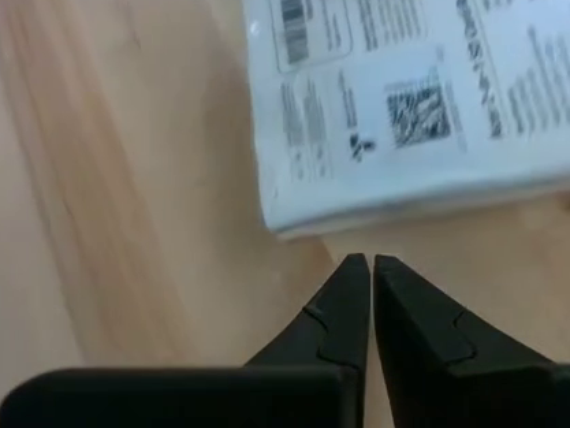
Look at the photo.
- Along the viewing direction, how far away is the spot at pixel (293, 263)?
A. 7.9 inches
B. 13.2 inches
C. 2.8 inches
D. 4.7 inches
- D
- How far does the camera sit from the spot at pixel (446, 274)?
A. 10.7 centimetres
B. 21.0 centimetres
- A
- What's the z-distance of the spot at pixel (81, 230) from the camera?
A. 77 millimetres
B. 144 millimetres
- B
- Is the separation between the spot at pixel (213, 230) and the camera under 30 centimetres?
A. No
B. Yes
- B
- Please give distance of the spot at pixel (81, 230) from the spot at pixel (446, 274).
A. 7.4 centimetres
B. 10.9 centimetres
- B
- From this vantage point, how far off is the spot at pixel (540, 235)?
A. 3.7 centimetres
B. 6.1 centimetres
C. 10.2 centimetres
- C
